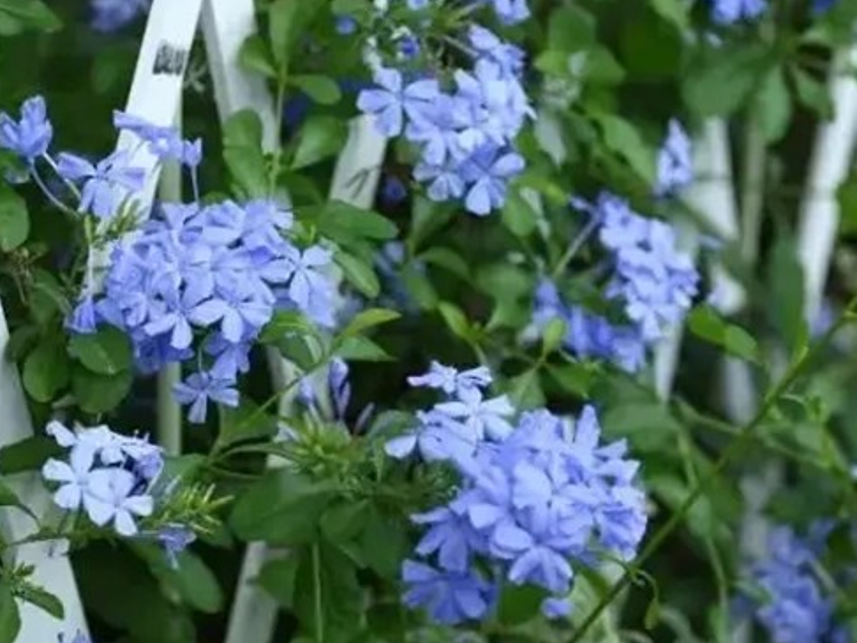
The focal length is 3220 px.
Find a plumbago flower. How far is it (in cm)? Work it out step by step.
Pixel: (171, 261)
Edge pixels: (20, 113), (256, 339)
Apparent size = sqrt((256 - 20)^2 + (339 - 113)^2) = 327 px
True size ≈ 15.2 cm
Distance from the camera = focal length * true size / apparent size = 3220 * 15.2 / 327 = 149.7 cm
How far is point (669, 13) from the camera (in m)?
1.809
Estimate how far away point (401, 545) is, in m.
1.562
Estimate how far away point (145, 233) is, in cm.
149.5
